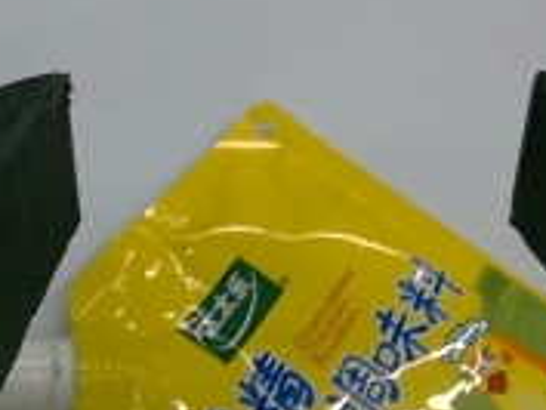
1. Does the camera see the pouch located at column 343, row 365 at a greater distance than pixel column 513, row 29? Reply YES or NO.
NO
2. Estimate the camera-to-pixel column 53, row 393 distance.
17.8 centimetres
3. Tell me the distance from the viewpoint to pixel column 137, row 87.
26.0 centimetres
